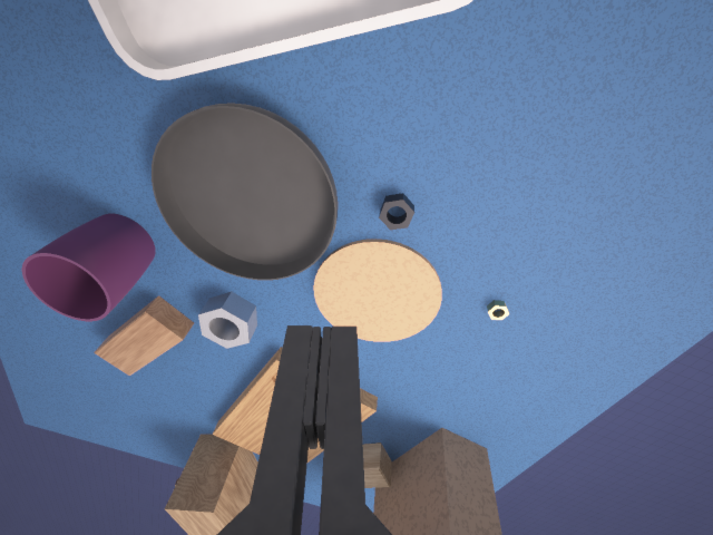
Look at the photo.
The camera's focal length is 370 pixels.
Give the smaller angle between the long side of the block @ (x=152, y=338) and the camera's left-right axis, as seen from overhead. Around 39 degrees
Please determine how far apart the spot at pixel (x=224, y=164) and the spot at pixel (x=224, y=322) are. Around 14 centimeters
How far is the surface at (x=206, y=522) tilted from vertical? Around 90 degrees
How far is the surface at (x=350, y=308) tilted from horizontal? Around 0 degrees
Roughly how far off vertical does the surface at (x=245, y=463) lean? Around 0 degrees
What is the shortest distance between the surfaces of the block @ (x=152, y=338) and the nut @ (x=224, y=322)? Around 2 centimeters
